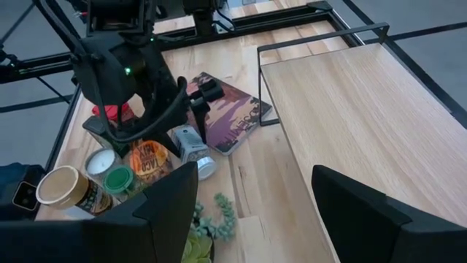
### Sweeping your eyes across this photo in one direction, from which side, left or right, should you start so that the seasoning jar at (67,192) is seen before the maroon book at (232,119)?
A. right B. left
B

### If I tell you to grab whichever is farther left in the image, which do you take, the seasoning jar at (67,192) or the maroon book at (232,119)?
A. the seasoning jar B. the maroon book
A

### If pixel rows were numbered from the bottom of the photo upward, which of the seasoning jar at (67,192) or the maroon book at (232,119) would sit on a lower-numbered row?
A. the maroon book B. the seasoning jar
B

